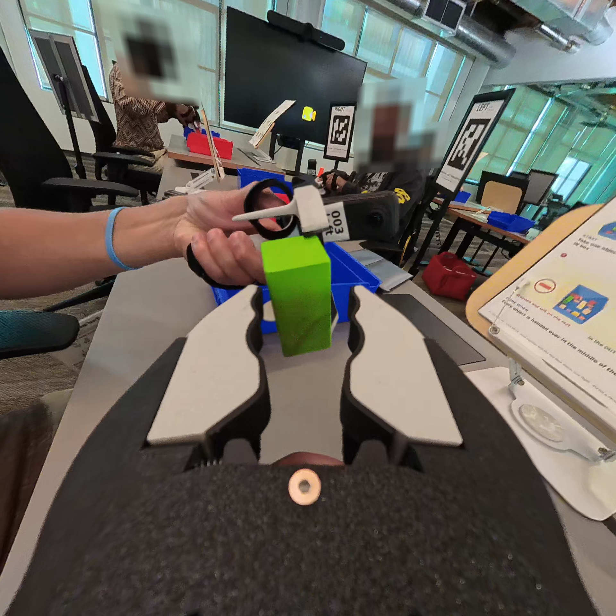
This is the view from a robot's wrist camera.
From the lens, pixel <510, 80> is about 4470 mm away.
From the lens, pixel <609, 460> is about 354 mm away.
From the lens, pixel <595, 438> is about 413 mm away.
From the lens, pixel <560, 5> is about 2990 mm away.
From the lens, pixel <151, 261> is about 280 mm away.
From the lens, pixel <466, 216> is about 2315 mm away.
In this image, the depth of pixel <183, 239> is roughly 246 mm.
Pixel <466, 216> lies at a distance from pixel <510, 80> of about 4330 mm.
